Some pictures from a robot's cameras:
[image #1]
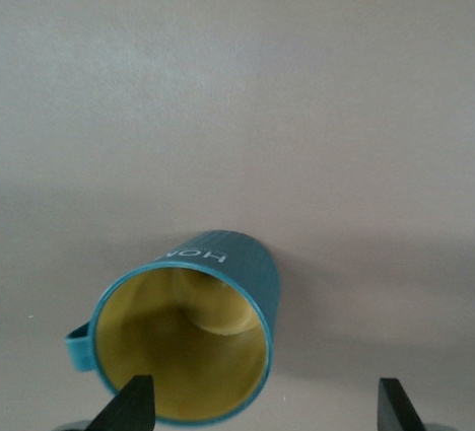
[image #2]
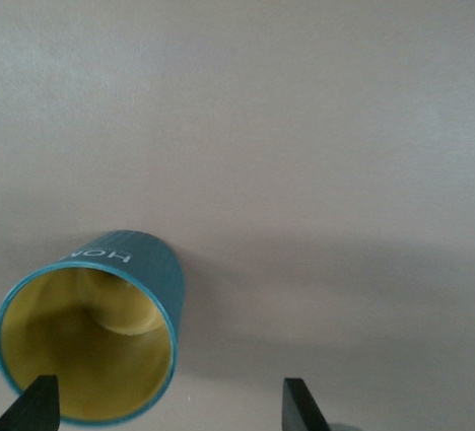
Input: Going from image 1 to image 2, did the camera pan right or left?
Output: right
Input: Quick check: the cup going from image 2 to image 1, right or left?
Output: right
